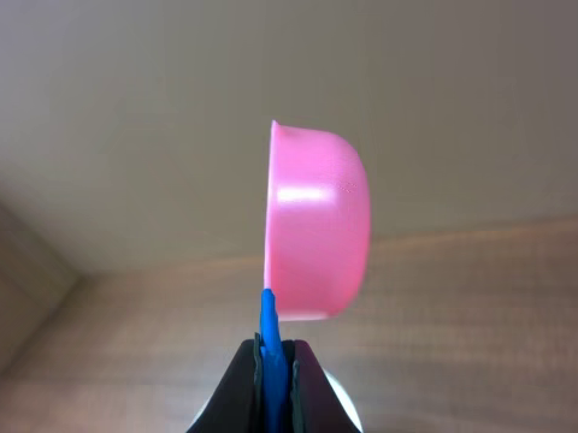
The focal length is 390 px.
1. is the pink scoop thinner than 7 centimeters across
True or false?
True.
2. Longest visible extent of the pink scoop? Roughly is fine.
6 centimeters.
3. What's the z-distance of the pink scoop from the camera? Roughly is fine.
12 centimeters.
